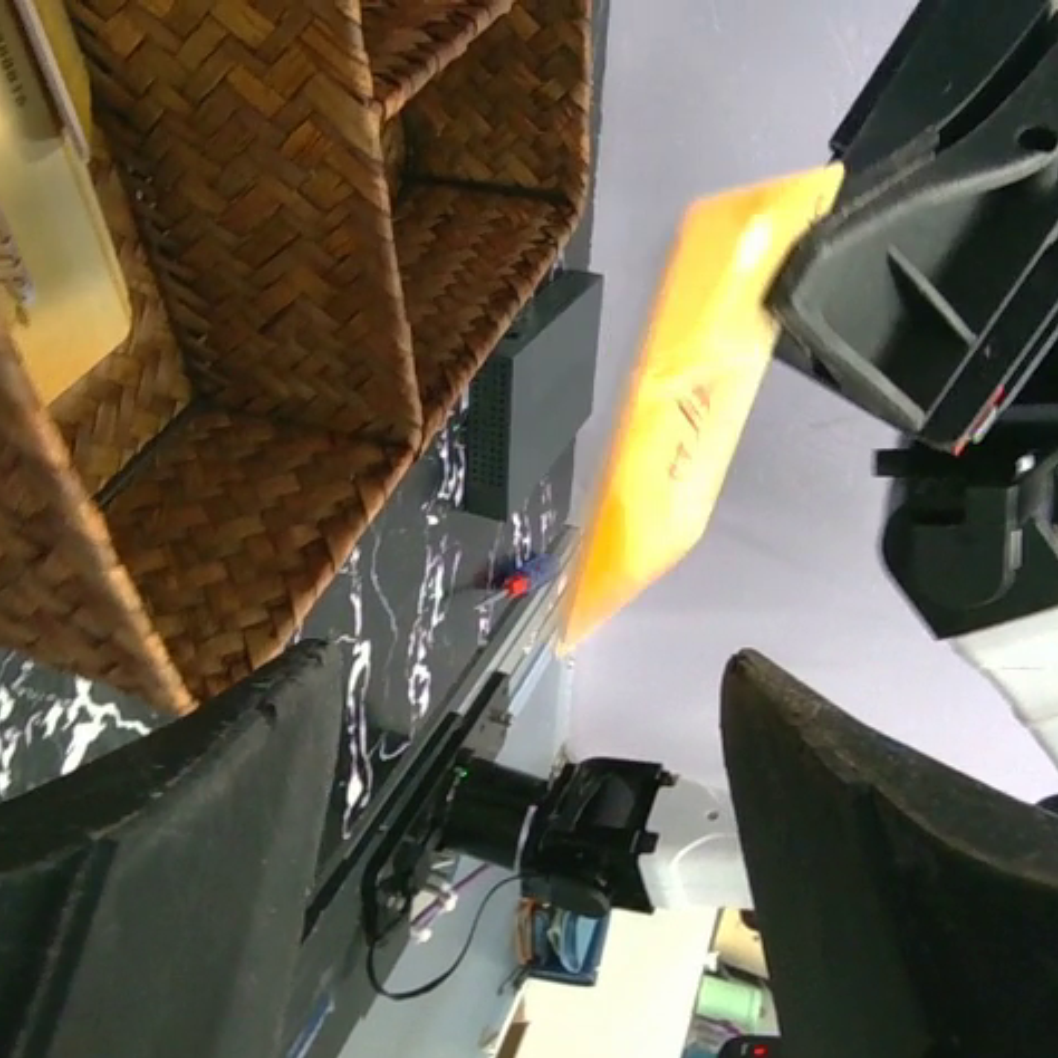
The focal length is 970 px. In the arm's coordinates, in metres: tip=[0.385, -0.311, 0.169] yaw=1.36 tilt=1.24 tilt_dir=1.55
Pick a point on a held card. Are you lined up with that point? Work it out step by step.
Held card: pixel (684, 425)
Spot straight below the gripper: (46, 534)
Gap right in the image ≈ 0.053 m
Gap up in the image ≈ 0.013 m
Image right, in the arm's axes = (cos(yaw), sin(yaw)) = (cos(1.36), sin(1.36)) = (0.209, 0.978)
Image up, in the arm's axes = (-sin(yaw), cos(yaw)) = (-0.978, 0.209)
Move = gap right × image right + gap up × image up = 0.053 × (0.209, 0.978) + 0.013 × (-0.978, 0.209) = (-0.002, 0.055) m
Goal = tip + move = (0.385, -0.311) + (-0.002, 0.055) = (0.383, -0.256) m
Distance to move = √((-0.002)² + 0.055²) = 0.055 m
Lined up (within 0.02 m)? 0.055 ≥ 0.02, so no
